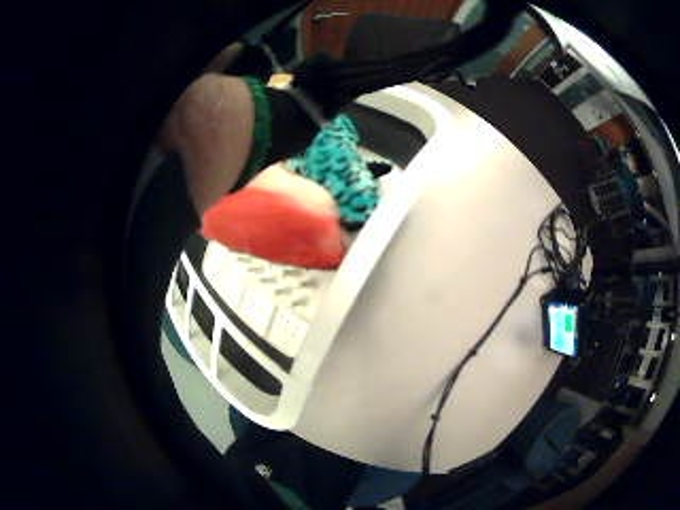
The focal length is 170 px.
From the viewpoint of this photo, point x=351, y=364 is 21.5cm away.
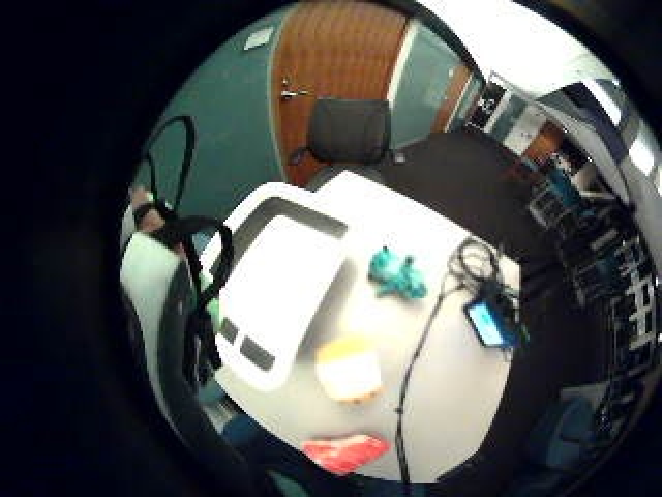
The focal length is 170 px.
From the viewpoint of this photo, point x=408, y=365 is 30.7cm away.
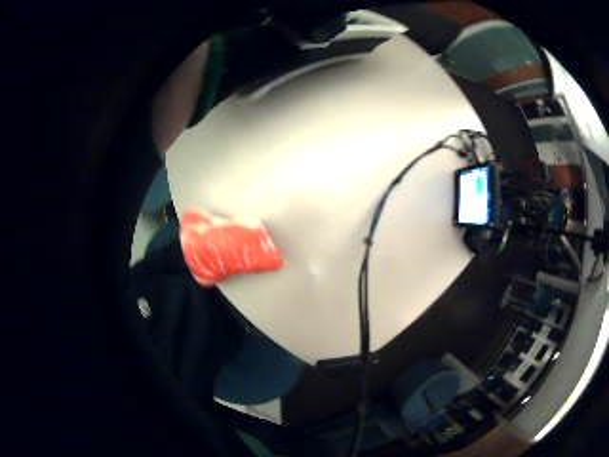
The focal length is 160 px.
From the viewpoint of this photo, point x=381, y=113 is 22.8cm away.
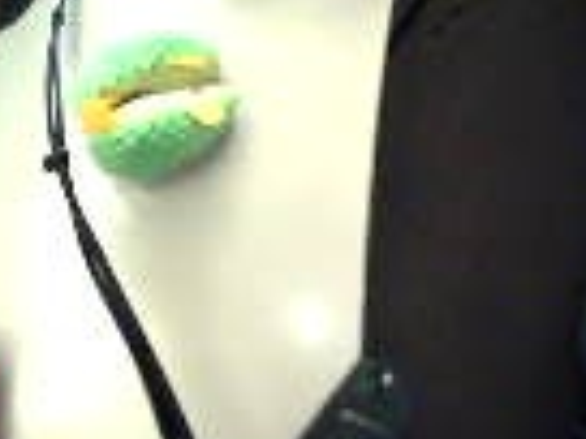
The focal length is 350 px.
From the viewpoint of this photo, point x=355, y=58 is 25.7cm away.
